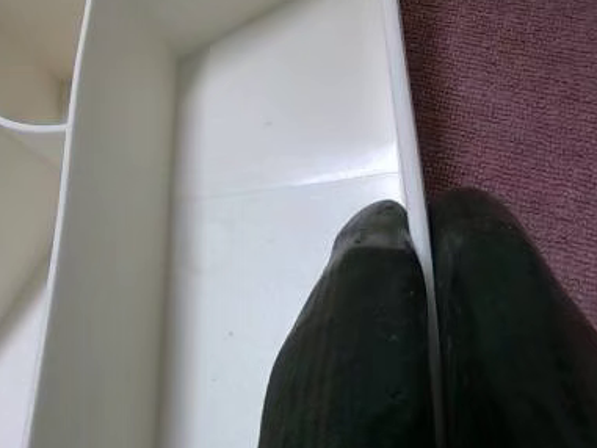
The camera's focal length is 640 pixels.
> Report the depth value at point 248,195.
15.3 cm.
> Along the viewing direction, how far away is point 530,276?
6.6 cm.
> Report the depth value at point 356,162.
14.6 cm.
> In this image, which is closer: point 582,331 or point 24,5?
Point 582,331.
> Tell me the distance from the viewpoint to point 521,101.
14.9 cm.
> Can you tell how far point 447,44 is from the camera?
16.1 cm.
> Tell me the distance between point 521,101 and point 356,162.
4.4 cm.
